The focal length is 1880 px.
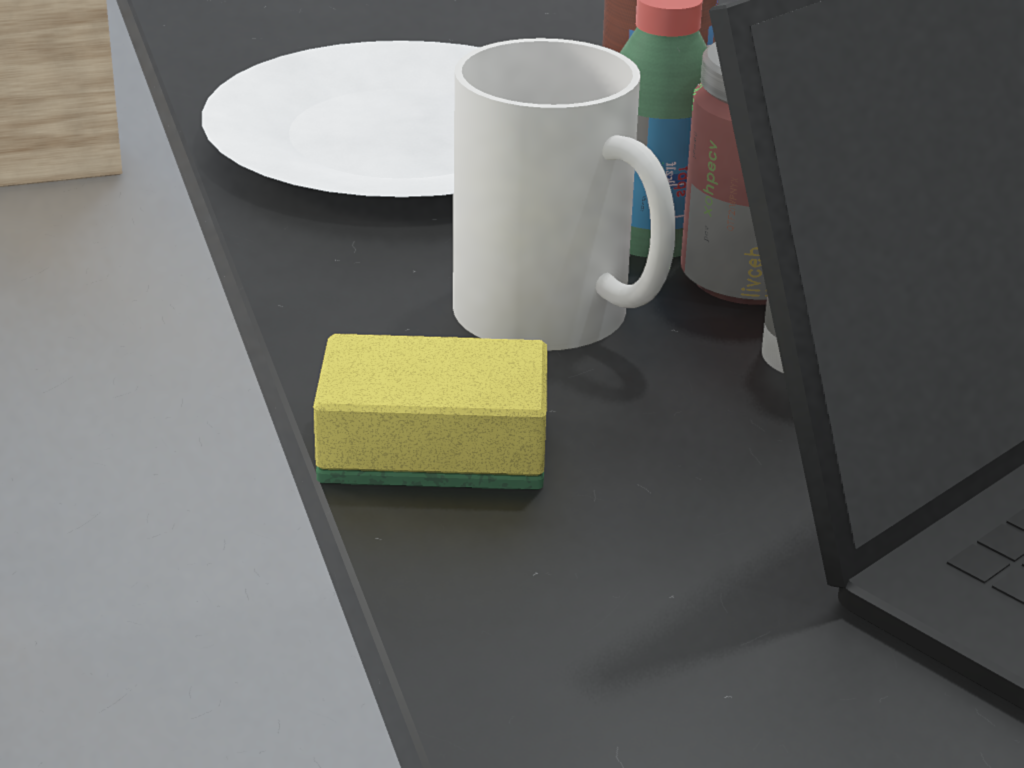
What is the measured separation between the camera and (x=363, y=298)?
860 mm

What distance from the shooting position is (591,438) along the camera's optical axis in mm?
762

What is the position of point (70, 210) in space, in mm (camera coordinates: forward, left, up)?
(3079, 724, 285)

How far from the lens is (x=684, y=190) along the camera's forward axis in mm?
886

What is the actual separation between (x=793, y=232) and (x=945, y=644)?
0.15 m

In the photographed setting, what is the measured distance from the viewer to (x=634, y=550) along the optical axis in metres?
0.70

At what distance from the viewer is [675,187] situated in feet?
2.90

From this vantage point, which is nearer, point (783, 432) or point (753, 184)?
point (753, 184)

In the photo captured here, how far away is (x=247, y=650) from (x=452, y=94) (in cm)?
118.5

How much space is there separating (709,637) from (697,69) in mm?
313

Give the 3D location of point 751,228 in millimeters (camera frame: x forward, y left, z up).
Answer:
(837, -107, 69)

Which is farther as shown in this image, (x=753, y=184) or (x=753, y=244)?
(x=753, y=244)

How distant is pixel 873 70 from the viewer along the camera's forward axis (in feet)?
2.16

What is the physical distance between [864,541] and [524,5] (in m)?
0.62

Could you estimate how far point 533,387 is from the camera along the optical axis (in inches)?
28.56

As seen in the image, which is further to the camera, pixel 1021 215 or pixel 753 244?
pixel 753 244

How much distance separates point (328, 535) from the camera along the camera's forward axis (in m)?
0.71
